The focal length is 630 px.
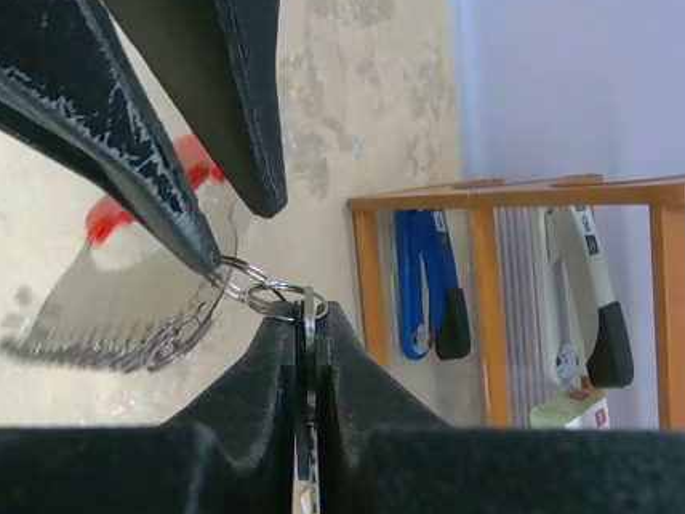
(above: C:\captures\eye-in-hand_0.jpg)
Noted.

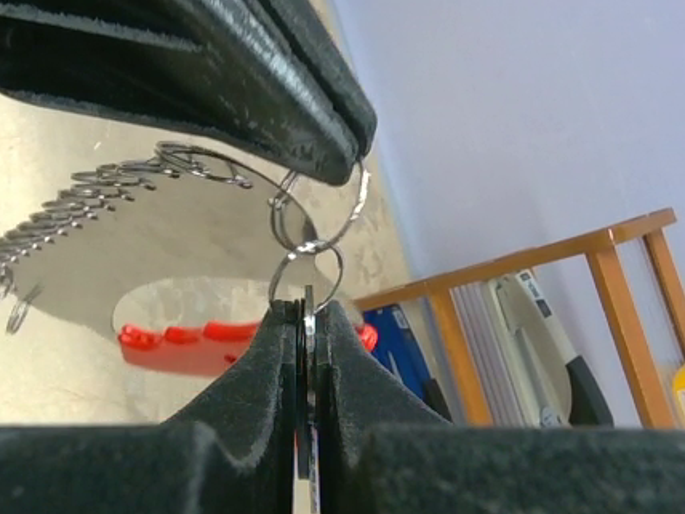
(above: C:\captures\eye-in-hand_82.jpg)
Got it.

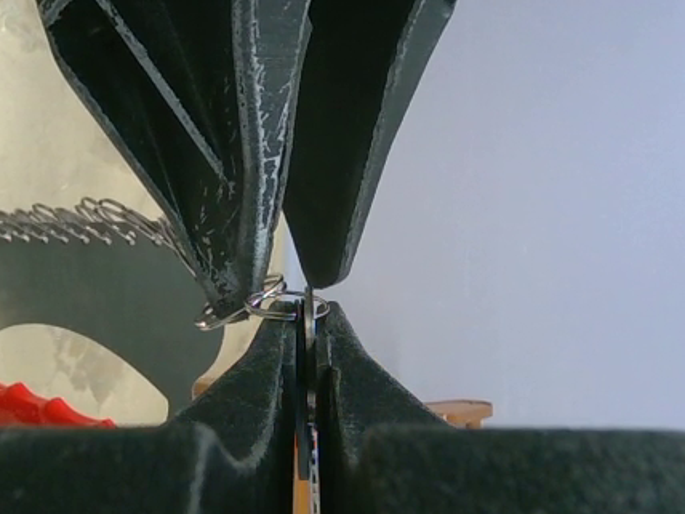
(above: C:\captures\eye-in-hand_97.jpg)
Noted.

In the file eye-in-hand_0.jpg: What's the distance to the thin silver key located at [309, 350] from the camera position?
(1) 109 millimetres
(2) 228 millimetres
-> 1
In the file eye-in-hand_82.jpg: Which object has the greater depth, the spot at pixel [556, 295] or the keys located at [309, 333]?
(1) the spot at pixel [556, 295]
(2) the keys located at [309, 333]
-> 1
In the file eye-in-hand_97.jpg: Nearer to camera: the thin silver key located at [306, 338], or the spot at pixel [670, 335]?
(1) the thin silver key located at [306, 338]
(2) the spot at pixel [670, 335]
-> 1
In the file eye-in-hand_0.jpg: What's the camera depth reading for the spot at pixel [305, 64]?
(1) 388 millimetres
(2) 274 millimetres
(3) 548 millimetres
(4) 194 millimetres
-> 3
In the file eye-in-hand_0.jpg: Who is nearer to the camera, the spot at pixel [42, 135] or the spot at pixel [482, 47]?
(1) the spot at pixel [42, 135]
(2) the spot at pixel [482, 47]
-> 1
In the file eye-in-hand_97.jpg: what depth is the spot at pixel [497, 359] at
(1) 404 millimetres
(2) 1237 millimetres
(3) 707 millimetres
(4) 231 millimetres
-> 3
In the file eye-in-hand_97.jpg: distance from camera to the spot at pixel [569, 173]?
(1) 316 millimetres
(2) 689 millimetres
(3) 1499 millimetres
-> 2
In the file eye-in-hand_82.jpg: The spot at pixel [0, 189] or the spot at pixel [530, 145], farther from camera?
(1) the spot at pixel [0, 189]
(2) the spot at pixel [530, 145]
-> 2
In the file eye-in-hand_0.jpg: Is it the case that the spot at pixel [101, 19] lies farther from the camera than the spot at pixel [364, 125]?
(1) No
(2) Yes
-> 1
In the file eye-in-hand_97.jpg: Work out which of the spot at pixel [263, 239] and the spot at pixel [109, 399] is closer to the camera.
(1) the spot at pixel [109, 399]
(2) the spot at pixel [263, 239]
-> 2
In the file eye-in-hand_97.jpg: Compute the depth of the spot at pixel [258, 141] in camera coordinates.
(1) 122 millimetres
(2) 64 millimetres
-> 1
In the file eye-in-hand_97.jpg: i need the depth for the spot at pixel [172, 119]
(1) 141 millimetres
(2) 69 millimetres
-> 1
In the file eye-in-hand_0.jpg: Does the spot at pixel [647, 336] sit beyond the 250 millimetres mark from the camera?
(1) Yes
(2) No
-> 1
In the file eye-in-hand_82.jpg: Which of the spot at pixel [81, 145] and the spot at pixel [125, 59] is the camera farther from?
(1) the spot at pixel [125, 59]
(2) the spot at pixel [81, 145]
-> 2
